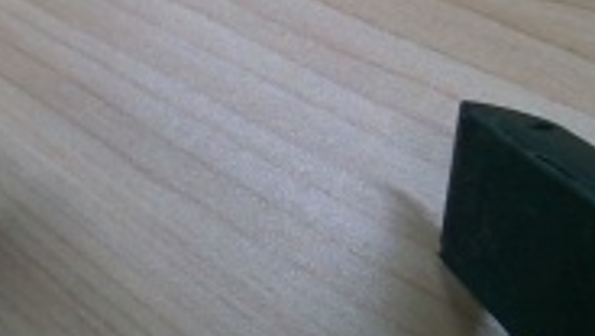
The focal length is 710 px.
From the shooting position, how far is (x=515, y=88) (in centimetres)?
13.3

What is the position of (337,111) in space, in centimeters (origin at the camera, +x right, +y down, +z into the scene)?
(0.6, -1.0, 12.3)

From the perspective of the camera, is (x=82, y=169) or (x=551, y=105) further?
(x=551, y=105)

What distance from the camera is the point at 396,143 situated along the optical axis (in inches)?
4.84

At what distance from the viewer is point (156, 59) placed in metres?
0.120

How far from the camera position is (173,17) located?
12.4 cm

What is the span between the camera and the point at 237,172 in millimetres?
115

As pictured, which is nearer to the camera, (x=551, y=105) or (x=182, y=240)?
(x=182, y=240)

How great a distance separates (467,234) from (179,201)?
0.042 metres

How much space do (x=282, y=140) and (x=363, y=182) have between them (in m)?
0.014

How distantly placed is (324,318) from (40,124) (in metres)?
0.054

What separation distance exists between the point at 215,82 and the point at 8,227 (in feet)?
0.139

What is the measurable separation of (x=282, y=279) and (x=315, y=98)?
1.27 inches

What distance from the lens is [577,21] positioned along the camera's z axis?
14.2 centimetres

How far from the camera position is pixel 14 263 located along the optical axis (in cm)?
10.1

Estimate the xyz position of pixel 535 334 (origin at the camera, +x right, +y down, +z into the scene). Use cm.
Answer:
(2.4, 1.7, 8.3)

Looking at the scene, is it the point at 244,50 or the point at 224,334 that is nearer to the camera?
the point at 224,334

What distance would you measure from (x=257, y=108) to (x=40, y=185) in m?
0.038

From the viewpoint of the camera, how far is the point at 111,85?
11.6 cm

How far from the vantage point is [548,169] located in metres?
0.078

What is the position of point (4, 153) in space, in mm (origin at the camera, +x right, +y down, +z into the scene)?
(-47, -2, 107)
